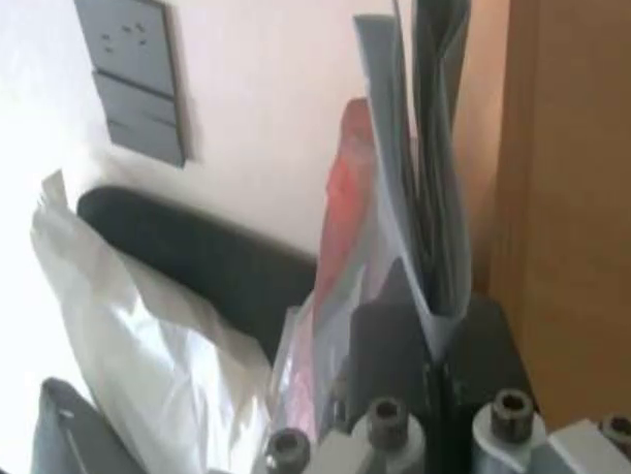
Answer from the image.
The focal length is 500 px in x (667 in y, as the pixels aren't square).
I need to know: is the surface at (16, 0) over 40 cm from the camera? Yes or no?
Yes

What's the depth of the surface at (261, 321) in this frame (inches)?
27.5 in

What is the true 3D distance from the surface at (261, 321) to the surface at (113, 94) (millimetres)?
279 mm

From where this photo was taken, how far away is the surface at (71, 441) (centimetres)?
62.7 cm

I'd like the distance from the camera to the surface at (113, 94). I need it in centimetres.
56.4 cm

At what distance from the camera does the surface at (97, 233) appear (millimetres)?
689 mm

